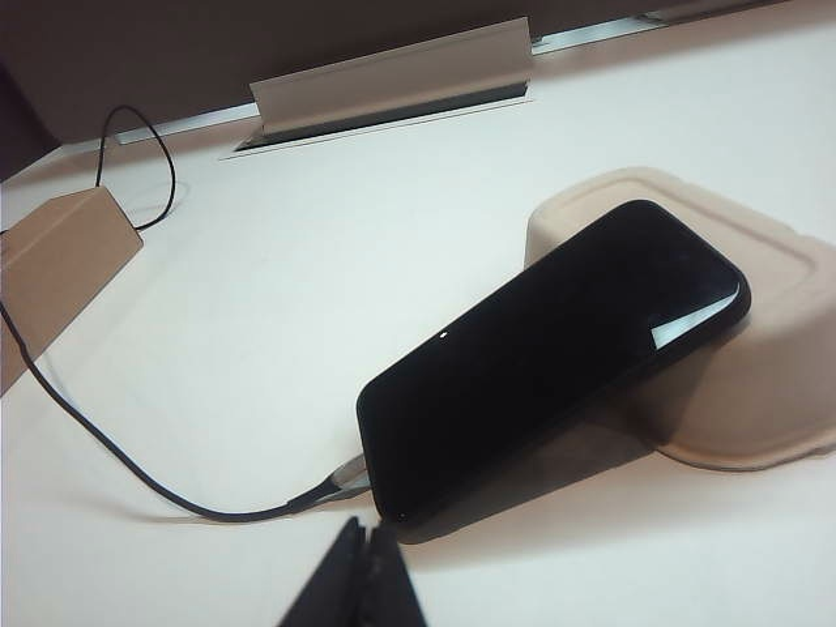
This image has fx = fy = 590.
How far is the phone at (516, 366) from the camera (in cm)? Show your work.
Actual size: about 16.2 cm
Edge pixels: (366, 462), (708, 244)
Apparent size = sqrt((708 - 366)^2 + (462 - 244)^2) = 406 px
Depth = focal length * actual size / apparent size = 590 * 16.2 / 406 = 23.5 cm
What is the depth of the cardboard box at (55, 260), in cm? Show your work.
Actual size: about 9.1 cm
Edge pixels: (17, 223), (93, 296)
Apparent size = sqrt((93 - 17)^2 + (296 - 223)^2) = 105 px
Depth = focal length * actual size / apparent size = 590 * 9.1 / 105 = 51.1 cm
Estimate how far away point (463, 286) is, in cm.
37.4
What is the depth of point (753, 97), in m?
0.473
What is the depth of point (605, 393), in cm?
21.4
